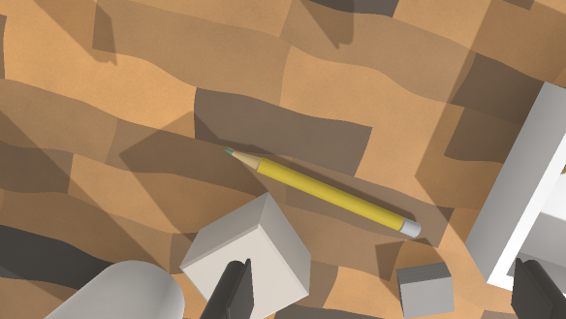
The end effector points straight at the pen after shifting 0.023 m left and 0.010 m up.
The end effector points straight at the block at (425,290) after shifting 0.027 m right and 0.041 m down.
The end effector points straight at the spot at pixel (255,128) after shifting 0.058 m left and 0.042 m up.
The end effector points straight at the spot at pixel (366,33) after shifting 0.005 m left and 0.085 m up.
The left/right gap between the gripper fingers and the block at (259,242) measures 0.051 m left.
